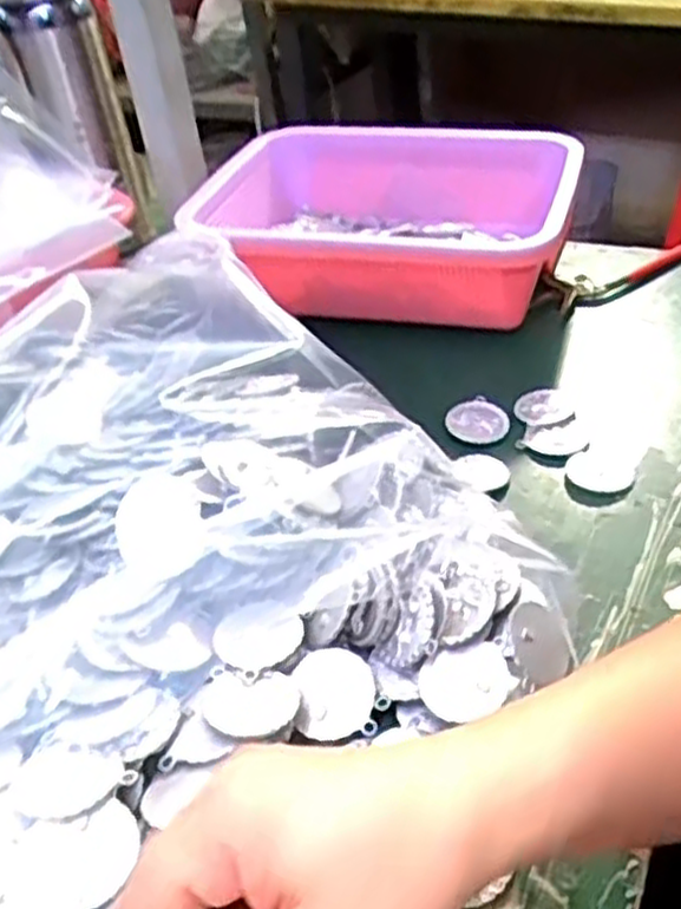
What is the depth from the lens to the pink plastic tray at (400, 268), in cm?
65.6
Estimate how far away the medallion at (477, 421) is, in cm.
53.4
